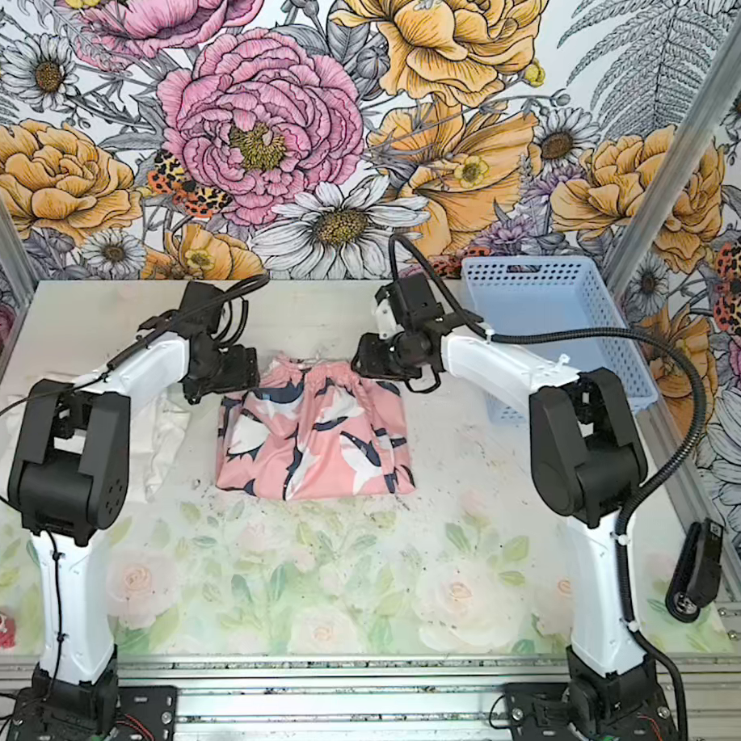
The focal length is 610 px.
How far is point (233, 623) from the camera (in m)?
0.83
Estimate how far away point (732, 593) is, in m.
0.87
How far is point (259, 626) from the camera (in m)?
0.83
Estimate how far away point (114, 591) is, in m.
0.86
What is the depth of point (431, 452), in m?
1.00
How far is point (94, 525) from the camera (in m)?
0.55
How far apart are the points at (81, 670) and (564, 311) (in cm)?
100.8
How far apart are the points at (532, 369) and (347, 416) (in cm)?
38.4
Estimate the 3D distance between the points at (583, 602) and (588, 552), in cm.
7.4
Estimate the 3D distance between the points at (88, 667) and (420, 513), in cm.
50.6
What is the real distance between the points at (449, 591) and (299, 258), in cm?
67.1
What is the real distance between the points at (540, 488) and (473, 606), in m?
0.31
